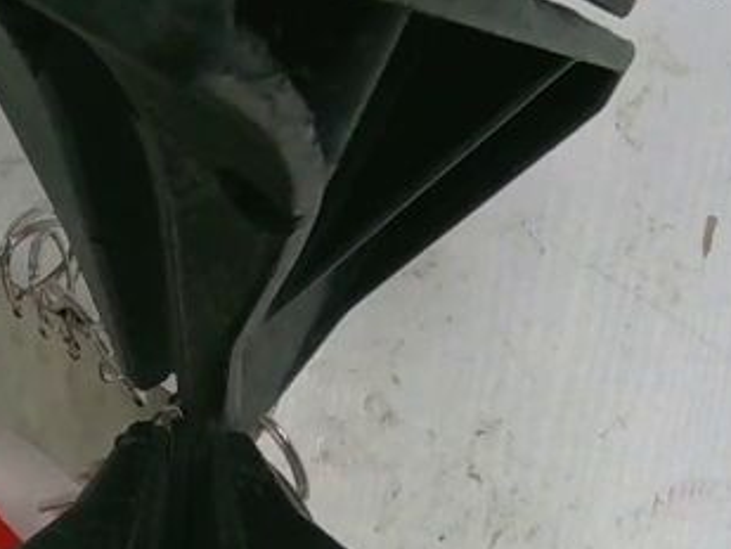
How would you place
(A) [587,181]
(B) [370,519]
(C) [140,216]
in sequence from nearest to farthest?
1. (C) [140,216]
2. (B) [370,519]
3. (A) [587,181]

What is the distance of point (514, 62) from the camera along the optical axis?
121mm

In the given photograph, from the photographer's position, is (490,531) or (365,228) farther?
(490,531)

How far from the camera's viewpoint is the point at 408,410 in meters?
0.288

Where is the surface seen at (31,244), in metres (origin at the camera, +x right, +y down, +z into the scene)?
(-0.088, -0.008, 0.264)

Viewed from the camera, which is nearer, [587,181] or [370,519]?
[370,519]

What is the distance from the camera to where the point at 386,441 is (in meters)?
0.285

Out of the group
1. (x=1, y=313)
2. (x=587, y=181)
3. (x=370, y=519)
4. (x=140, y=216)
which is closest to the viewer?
(x=140, y=216)

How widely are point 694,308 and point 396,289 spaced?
8.9cm

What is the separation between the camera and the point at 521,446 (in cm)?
29.5

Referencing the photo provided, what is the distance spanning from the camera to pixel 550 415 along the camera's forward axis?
0.978 ft

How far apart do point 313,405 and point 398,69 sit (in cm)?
17.1

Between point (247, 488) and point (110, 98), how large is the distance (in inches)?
1.80

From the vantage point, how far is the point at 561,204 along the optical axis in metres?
0.308

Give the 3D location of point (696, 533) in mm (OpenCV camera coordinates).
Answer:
(92, 74, 304)

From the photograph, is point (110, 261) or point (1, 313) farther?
point (1, 313)

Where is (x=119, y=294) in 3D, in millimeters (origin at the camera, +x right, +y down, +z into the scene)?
(-33, 3, 135)

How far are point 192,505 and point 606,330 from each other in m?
0.206

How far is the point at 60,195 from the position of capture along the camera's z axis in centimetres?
12.4

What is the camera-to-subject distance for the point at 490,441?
0.293 meters

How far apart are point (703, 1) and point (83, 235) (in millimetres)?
255

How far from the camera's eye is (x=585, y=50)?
116mm

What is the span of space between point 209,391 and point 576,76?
61mm
